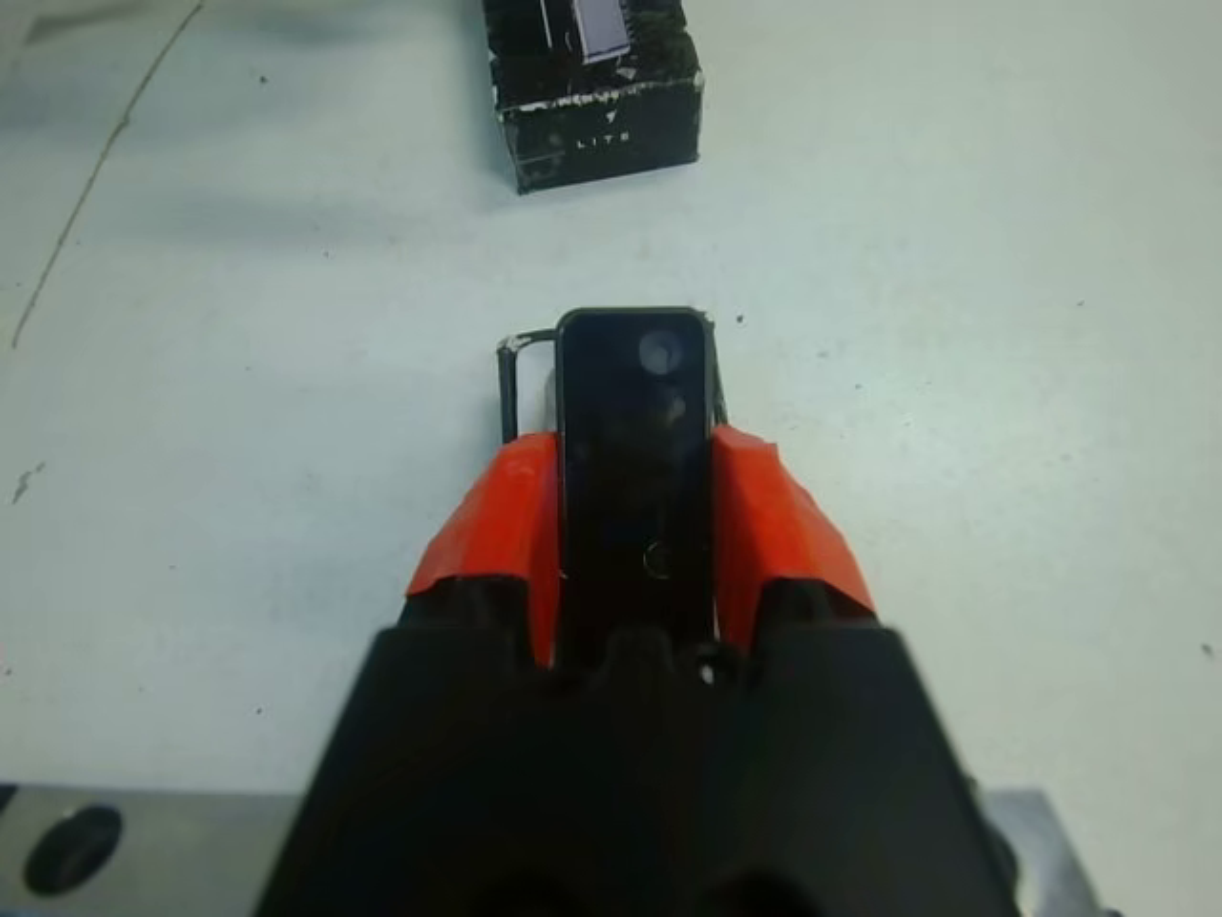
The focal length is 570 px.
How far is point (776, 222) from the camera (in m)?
0.163
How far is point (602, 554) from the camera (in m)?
0.109
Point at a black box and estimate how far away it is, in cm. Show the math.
Location: (596, 81)
Opposite edges: (495, 97), (700, 75)
Size in pixels = √((700 - 495)² + (97 - 75)²) = 206 px
Real size ≈ 5.4 cm
Distance from the camera = focal length · real size / size in pixels = 570 · 5.4 / 206 = 14.9 cm
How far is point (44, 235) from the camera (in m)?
0.176
